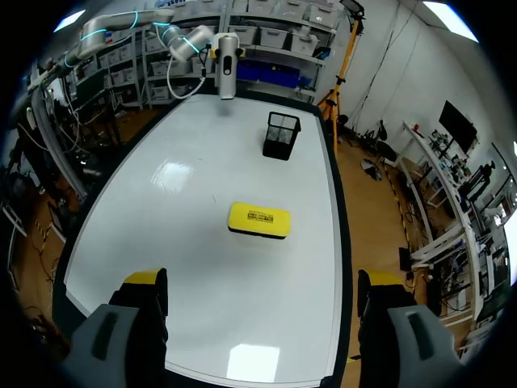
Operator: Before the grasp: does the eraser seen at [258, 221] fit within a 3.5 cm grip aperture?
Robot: No
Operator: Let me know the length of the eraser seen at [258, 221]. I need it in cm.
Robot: 11.1 cm
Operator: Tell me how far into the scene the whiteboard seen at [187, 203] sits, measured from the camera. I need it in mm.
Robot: 322 mm
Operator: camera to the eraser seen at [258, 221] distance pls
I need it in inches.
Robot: 11.7 in
